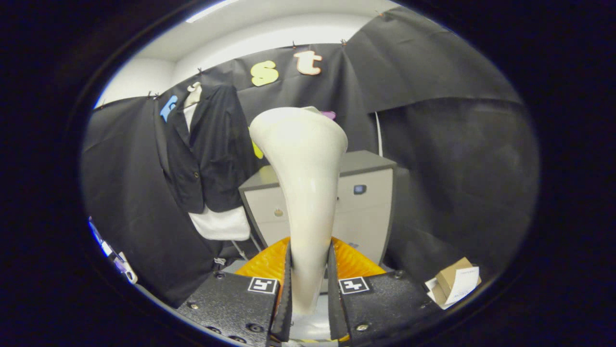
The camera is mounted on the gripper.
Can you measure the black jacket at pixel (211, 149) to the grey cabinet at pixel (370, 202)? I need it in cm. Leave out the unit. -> 66.2
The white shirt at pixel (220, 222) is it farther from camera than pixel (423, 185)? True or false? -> False.
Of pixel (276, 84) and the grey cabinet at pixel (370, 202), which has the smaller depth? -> grey cabinet at pixel (370, 202)
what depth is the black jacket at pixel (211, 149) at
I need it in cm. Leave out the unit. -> 53.3
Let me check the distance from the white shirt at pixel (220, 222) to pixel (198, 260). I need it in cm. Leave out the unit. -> 107.6
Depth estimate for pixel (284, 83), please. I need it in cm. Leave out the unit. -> 89.0
